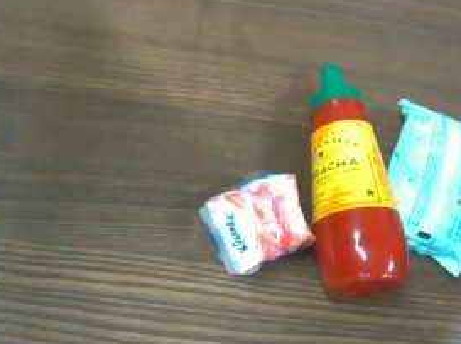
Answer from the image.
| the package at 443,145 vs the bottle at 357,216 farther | the package |
